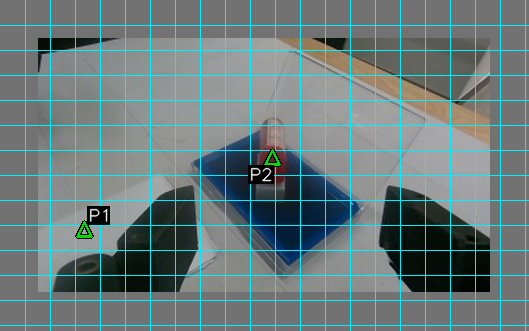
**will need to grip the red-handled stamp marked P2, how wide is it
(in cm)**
2.0 cm

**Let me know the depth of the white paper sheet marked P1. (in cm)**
23.1 cm

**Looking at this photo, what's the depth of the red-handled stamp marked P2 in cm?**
20.7 cm

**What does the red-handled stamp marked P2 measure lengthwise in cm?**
6.6 cm

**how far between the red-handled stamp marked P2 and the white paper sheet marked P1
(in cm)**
16.4 cm

